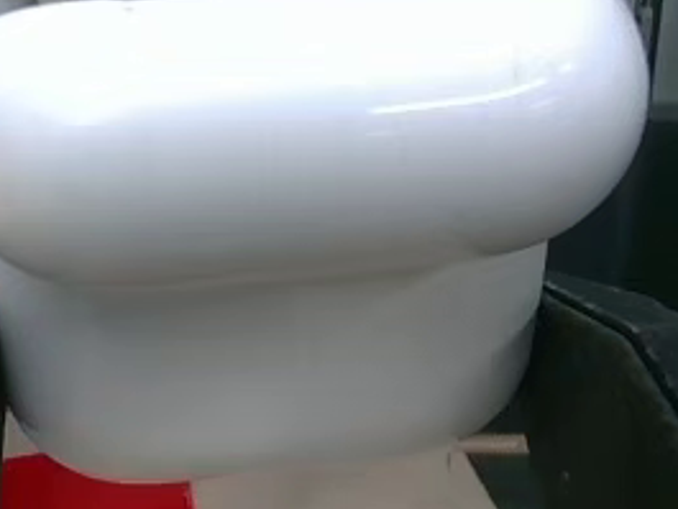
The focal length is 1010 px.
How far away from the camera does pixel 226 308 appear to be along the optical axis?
82 millimetres

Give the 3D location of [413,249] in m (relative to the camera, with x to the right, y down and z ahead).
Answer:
(0.005, 0.000, 0.076)

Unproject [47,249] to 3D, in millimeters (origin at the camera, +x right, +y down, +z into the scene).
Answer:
(-21, 0, 70)

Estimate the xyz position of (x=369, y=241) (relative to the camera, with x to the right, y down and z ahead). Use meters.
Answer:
(0.002, -0.001, 0.074)

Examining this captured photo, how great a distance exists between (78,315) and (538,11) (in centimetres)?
4.2

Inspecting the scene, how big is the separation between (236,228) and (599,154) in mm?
25

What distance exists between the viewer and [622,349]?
81 millimetres

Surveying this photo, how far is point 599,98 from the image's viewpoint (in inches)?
2.86

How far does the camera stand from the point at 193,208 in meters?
0.069

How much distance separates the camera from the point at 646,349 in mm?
80

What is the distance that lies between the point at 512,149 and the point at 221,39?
0.021m

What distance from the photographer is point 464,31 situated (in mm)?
74

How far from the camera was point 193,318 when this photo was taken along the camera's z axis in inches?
3.24

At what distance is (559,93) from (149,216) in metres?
0.029

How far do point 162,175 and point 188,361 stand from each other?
0.88 inches

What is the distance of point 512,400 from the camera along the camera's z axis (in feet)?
0.316

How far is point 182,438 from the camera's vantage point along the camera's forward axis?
88mm

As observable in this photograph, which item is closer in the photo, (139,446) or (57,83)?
(57,83)
